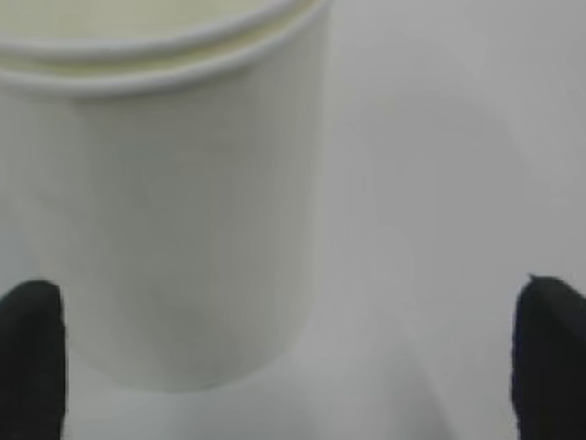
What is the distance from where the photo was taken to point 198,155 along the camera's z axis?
123mm

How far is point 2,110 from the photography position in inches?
4.57

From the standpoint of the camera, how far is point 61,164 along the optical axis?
0.399 feet

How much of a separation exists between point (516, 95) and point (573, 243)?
2.25 inches

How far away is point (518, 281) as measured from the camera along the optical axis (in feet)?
0.612

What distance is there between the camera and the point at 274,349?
0.173 metres

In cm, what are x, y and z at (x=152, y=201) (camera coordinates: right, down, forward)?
(-2.1, -0.3, 12.8)

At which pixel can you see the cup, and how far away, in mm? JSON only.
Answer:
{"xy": [155, 148], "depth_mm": 119}

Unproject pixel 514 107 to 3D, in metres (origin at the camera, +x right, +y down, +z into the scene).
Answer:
(0.061, -0.031, 0.231)

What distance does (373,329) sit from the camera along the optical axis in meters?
0.178

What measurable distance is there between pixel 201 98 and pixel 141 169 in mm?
15

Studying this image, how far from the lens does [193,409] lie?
0.547 ft

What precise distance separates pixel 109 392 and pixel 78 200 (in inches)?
2.19

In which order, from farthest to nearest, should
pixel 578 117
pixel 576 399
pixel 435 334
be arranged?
1. pixel 578 117
2. pixel 435 334
3. pixel 576 399

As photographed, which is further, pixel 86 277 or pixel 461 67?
pixel 461 67

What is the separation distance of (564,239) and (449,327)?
0.038 meters

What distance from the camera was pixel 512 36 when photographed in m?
0.257

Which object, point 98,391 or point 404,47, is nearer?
point 98,391
